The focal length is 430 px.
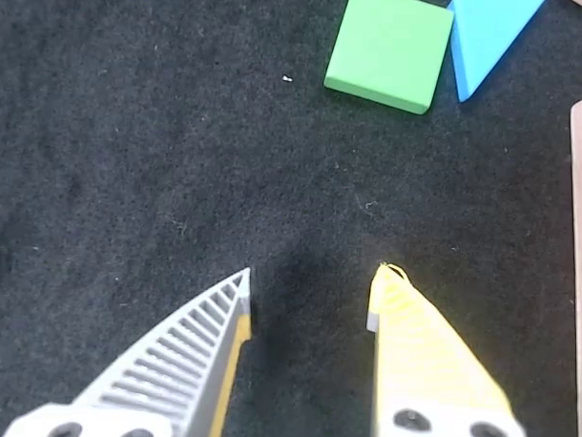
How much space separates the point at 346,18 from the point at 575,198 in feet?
0.335

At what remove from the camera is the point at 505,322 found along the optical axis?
147mm

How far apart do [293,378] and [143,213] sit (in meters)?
0.076

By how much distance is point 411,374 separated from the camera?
8.4 cm

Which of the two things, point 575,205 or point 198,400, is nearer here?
point 198,400

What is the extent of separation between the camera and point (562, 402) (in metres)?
0.144

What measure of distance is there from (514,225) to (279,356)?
93mm

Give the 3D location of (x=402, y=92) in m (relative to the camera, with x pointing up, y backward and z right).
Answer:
(0.043, -0.149, 0.038)

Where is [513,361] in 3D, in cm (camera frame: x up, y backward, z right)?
(-4.8, -14.6, 7.5)

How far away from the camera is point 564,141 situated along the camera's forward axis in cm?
15.7

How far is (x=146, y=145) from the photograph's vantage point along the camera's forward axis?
0.153 metres

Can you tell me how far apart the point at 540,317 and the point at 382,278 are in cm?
6.6

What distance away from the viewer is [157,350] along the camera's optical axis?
0.096 m

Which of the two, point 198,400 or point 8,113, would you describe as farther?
point 8,113

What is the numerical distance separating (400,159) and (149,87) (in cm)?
9.4

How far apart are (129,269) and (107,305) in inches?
0.54

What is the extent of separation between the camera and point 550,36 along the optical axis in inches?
6.38

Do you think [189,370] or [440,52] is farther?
[440,52]

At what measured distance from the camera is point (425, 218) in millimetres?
152

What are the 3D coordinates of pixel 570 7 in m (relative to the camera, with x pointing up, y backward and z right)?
(0.080, -0.164, 0.106)

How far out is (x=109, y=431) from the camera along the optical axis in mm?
71
